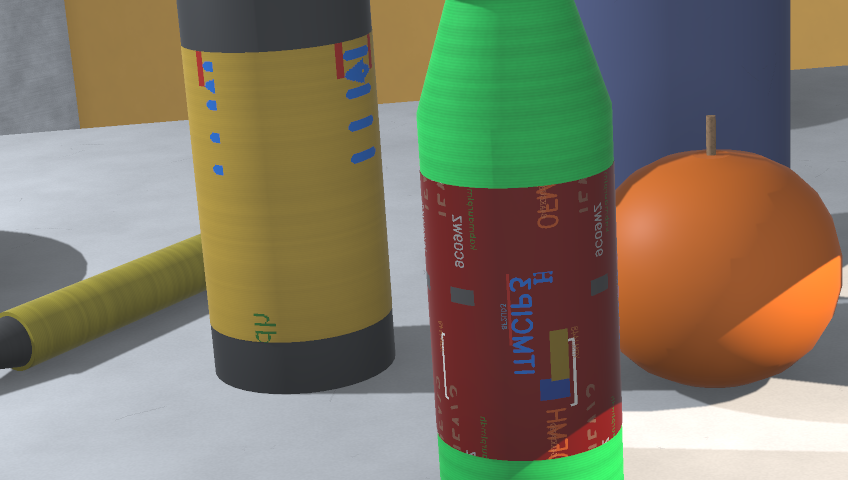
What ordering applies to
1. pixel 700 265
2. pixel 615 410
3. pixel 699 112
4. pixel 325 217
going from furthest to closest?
1. pixel 699 112
2. pixel 325 217
3. pixel 700 265
4. pixel 615 410

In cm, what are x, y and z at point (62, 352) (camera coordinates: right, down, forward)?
(-10.7, 3.3, 47.5)

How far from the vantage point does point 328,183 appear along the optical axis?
0.423m

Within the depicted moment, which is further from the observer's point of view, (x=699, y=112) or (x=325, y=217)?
(x=699, y=112)

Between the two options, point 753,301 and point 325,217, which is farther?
point 325,217

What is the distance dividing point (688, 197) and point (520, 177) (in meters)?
0.080

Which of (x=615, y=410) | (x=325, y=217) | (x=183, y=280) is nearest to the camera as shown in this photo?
(x=615, y=410)

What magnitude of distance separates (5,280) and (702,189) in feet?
0.887

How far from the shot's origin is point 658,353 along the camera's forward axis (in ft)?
1.324

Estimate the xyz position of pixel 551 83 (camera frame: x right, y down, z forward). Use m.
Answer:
(0.026, -0.032, 0.329)

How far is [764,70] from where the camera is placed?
0.476 metres

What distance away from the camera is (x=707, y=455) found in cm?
38.1

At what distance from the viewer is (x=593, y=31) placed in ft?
1.535

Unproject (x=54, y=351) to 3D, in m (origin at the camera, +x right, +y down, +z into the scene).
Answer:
(-0.108, 0.033, 0.470)

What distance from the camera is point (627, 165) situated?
18.70 inches

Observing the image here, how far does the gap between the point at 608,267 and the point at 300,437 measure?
0.339ft

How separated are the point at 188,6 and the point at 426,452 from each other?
0.131m

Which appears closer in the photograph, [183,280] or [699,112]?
[699,112]

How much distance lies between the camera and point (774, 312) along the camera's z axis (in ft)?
1.286

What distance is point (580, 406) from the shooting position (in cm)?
34.7

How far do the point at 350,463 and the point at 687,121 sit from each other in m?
0.153

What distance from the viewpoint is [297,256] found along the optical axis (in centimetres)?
42.6

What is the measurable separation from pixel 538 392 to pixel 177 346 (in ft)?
0.553
